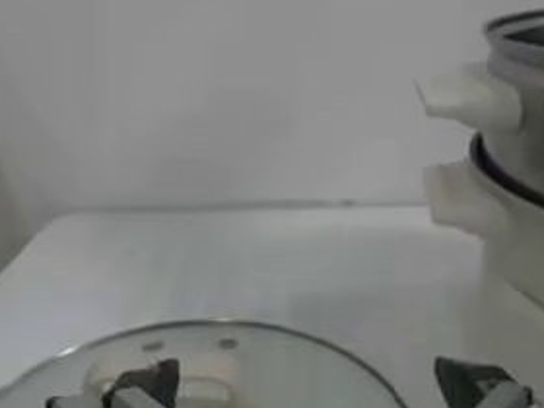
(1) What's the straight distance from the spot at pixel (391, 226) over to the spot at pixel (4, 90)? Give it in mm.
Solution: Approximately 432 mm.
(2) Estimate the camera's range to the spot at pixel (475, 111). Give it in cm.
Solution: 32.0 cm or so.
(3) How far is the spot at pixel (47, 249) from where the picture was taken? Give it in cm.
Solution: The depth is 63.6 cm.
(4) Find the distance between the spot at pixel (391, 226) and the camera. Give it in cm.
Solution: Its depth is about 64.8 cm.
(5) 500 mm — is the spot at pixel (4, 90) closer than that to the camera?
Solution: no
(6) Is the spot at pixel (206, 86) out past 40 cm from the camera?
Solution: yes
